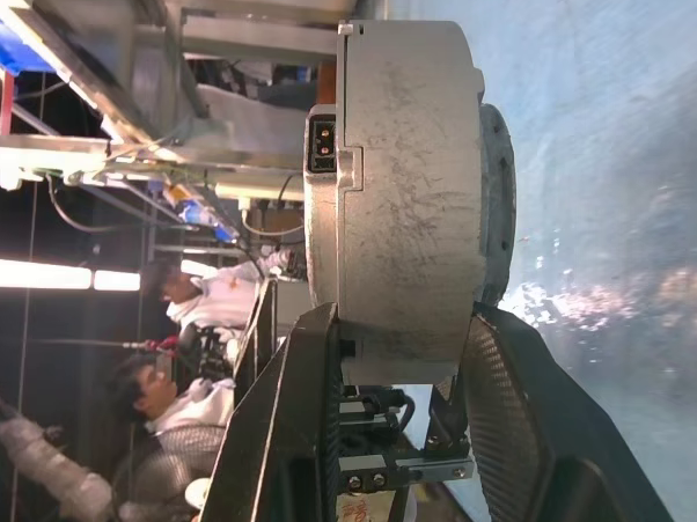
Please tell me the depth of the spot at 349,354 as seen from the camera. Roughly 0.092 m.
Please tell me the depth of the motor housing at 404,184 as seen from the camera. Roughly 0.085 m.
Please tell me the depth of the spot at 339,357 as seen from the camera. Roughly 0.089 m.
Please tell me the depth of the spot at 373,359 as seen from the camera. Roughly 0.093 m.
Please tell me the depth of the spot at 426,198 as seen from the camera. Roughly 0.085 m.
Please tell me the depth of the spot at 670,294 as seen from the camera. Roughly 0.141 m.
